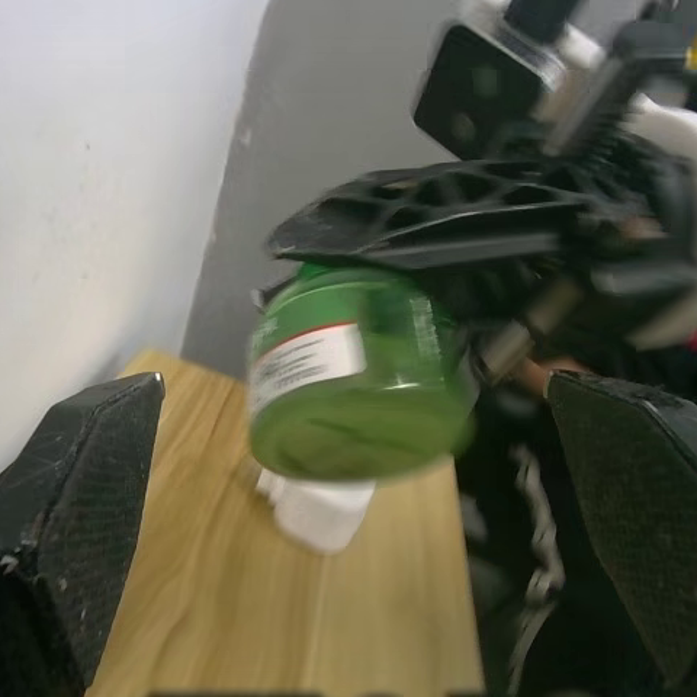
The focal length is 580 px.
<question>Estimate the distance between the camera and the bottle @ (360, 395).</question>
<answer>11.2 centimeters.</answer>
<question>1.9 centimeters wide hole, the bottle @ (360, 395) pass or not
Return a boolean.</question>
<answer>False</answer>
